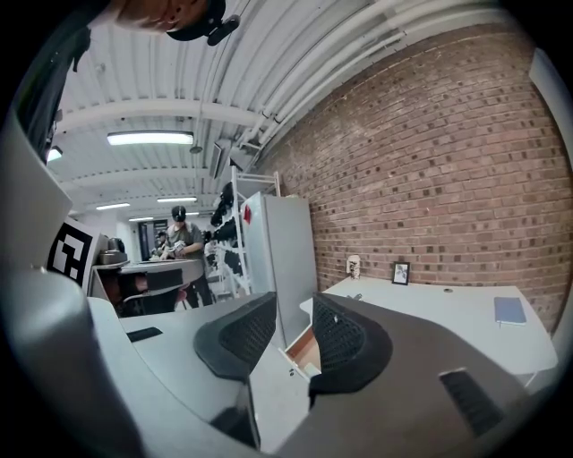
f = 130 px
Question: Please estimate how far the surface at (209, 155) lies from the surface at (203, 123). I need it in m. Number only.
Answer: 0.94

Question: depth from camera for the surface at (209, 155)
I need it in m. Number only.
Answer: 2.40

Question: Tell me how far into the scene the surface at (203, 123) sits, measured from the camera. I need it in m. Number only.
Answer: 1.56

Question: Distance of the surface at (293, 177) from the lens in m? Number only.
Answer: 1.64

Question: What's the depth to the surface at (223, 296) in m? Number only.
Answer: 2.19

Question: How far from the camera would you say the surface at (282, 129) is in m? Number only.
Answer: 1.73

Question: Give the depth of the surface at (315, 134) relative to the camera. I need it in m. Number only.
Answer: 1.27

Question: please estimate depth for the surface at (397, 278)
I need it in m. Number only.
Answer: 0.74

